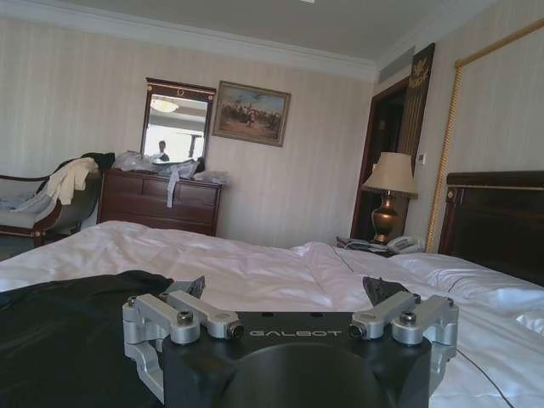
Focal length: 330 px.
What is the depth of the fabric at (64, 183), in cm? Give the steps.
True span ≈ 47.8 cm
Endpoints: (51, 198), (89, 158)
Apparent span = √((89 - 51)² + (198 - 158)²) = 55 px
Distance = focal length · true span / apparent span = 330 · 47.8 / 55 = 286.8 cm
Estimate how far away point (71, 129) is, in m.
3.618
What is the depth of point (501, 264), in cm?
171.8
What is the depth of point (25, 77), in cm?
353.0
